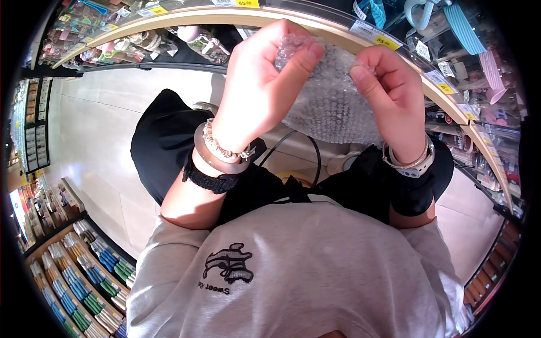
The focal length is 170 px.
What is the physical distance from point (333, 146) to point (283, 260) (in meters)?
0.61

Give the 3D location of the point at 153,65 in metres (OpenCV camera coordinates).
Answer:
(-0.552, -0.459, 0.605)

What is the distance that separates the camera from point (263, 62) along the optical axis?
107 millimetres

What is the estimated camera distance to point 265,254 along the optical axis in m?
0.15

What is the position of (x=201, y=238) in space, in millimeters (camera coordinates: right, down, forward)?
(-89, 104, 202)

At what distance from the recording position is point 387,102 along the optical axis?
0.11m

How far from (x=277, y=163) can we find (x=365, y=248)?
0.59 m

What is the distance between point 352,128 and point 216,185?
16.9 cm

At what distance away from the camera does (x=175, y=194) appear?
205 mm

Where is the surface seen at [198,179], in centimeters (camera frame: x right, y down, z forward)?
(-7.2, 2.0, 17.1)

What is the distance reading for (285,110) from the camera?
124 mm

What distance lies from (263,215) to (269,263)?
0.240ft

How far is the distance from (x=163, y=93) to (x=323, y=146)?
0.59 m

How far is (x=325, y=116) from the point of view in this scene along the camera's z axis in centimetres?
18.6

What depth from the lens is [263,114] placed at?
0.12 m

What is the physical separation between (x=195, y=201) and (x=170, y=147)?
0.323 ft

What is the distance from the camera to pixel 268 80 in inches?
4.54

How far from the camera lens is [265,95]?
114 millimetres
